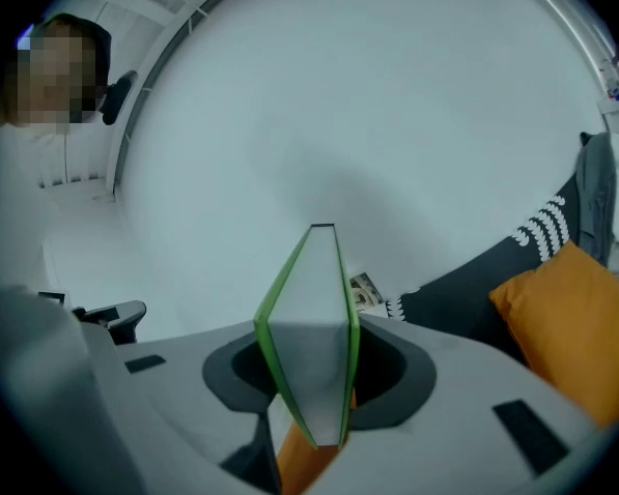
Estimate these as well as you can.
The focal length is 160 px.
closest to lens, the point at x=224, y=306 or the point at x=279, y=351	the point at x=279, y=351
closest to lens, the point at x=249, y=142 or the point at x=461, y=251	the point at x=461, y=251
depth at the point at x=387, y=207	39.5 centimeters
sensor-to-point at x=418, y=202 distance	36.1 centimeters
